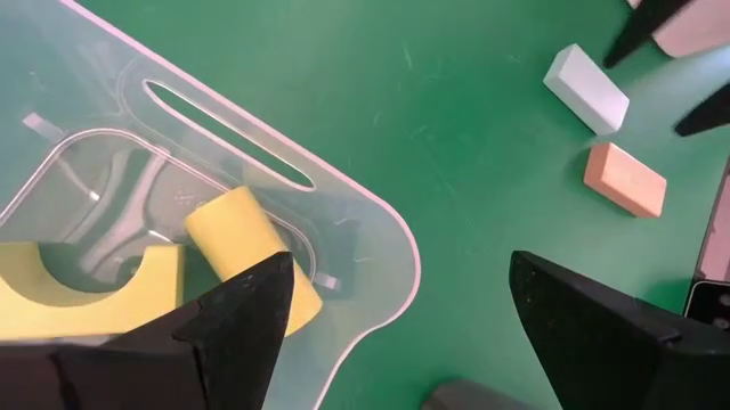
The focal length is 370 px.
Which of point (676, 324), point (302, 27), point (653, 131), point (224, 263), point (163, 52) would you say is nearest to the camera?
point (676, 324)

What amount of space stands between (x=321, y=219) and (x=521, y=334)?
5.59 inches

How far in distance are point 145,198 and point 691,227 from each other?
1.264ft

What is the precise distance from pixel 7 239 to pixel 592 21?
1.201 feet

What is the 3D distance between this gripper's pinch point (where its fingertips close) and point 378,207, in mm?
87

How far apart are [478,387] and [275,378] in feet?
0.36

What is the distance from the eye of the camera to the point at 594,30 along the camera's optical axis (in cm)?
27.3

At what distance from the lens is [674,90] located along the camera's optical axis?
30.3cm

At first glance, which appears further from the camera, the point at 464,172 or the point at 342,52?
the point at 464,172

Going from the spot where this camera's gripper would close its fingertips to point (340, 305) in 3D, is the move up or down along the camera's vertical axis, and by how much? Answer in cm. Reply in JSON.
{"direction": "down", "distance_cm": 2.9}

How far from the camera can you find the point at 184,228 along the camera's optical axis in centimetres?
16.0

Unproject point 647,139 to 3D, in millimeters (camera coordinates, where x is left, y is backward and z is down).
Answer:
(-218, -285, -54)

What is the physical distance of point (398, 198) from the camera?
0.655ft

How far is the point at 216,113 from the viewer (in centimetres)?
16.9

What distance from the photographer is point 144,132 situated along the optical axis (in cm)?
15.8

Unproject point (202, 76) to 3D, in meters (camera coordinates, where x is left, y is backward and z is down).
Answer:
(0.076, -0.168, -0.060)

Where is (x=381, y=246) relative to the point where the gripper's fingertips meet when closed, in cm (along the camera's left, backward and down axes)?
(0.3, -8.4, 0.1)

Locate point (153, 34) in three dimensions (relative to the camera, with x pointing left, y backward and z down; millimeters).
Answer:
(95, -162, -77)

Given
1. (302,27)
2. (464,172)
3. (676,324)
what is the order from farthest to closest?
(464,172)
(302,27)
(676,324)

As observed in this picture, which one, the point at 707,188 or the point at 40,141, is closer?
the point at 40,141

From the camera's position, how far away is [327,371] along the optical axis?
17.8cm

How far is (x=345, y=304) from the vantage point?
0.603ft

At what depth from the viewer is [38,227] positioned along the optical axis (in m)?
0.14

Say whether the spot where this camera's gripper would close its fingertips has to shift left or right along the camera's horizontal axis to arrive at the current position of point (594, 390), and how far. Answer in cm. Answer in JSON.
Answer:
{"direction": "right", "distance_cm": 3.5}

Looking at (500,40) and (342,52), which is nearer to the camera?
(342,52)

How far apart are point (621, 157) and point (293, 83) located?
0.22m

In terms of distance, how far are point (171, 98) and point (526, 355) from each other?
23.7 cm
